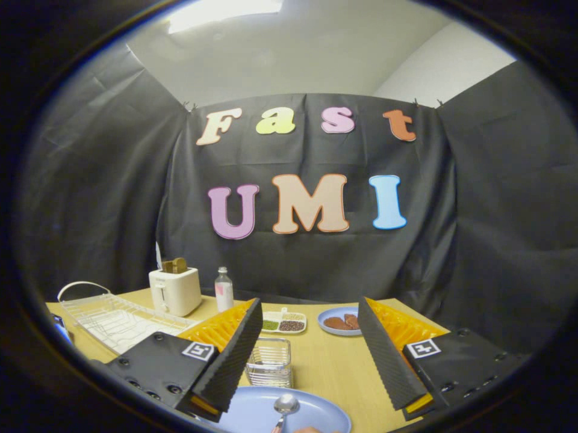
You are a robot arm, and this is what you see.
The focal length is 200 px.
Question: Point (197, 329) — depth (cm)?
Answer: About 9 centimeters.

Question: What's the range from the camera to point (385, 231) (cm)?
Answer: The camera is 85 centimeters from point (385, 231).

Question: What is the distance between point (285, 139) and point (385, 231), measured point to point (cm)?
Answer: That's roughly 80 centimeters.

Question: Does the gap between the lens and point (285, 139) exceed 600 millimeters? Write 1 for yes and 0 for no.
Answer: 1

